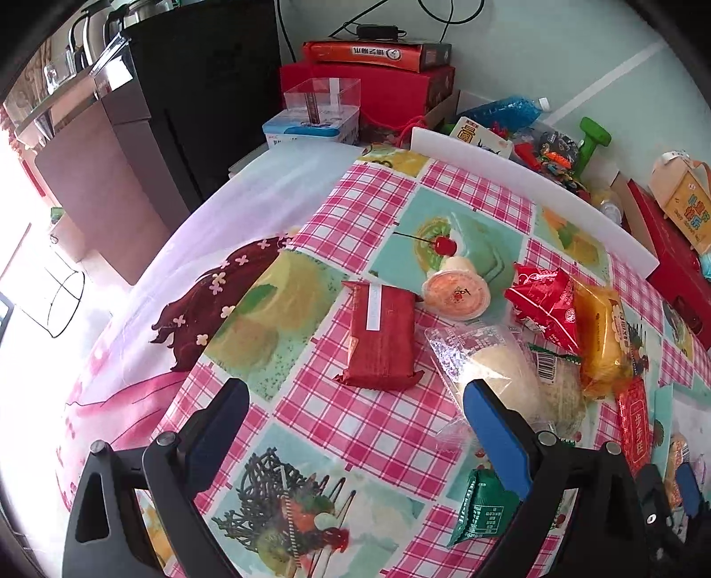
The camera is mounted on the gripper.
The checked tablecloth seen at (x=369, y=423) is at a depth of 165 millimeters.
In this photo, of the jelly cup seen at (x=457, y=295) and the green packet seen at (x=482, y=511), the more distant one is the jelly cup.
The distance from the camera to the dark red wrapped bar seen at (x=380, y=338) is 166 millimeters.
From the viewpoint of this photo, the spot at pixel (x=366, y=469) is 150 millimeters away.
